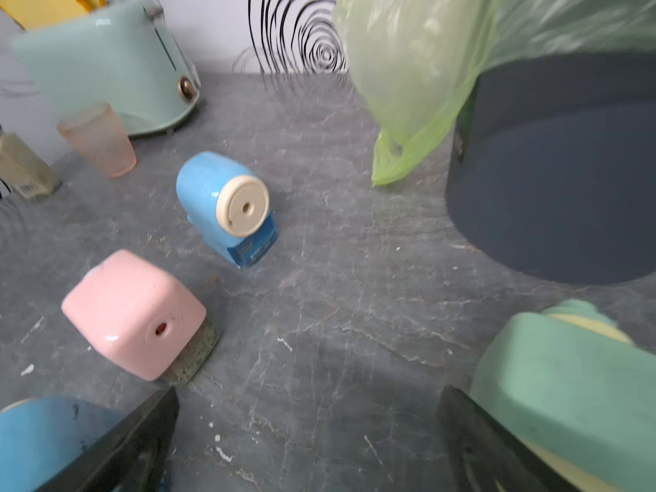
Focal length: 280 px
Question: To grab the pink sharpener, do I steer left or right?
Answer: left

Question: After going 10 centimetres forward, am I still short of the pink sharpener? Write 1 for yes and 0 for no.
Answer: 0

